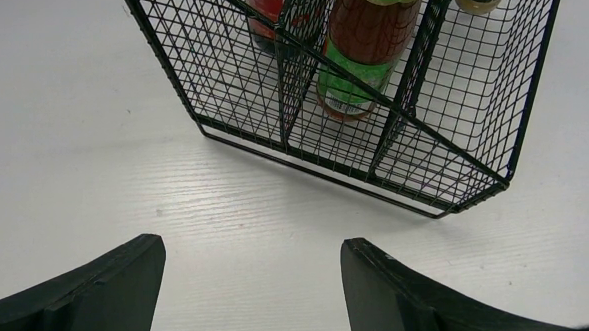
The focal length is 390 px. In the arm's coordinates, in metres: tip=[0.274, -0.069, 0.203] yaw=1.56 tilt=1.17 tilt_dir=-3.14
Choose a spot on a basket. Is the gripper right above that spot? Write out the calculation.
Basket: pixel (461, 53)
Where the gripper would land: (266, 281)
Error right in the image ≈ 0.185 m
Error up in the image ≈ 0.212 m
Image right, in the arm's axes = (cos(yaw), sin(yaw)) = (cos(1.56), sin(1.56)) = (0.011, 1.000)
Image up, in the arm's axes = (-sin(yaw), cos(yaw)) = (-1.000, 0.011)
Move = error right × image right + error up × image up = 0.185 × (0.011, 1.000) + 0.212 × (-1.000, 0.011) = (-0.210, 0.187) m
Target = tip + move = (0.274, -0.069) + (-0.210, 0.187) = (0.064, 0.118) m
Length of the move = √((-0.210)² + 0.187²) = 0.281 m
Lined up (within 0.02 m)? 0.281 ≥ 0.02, so no
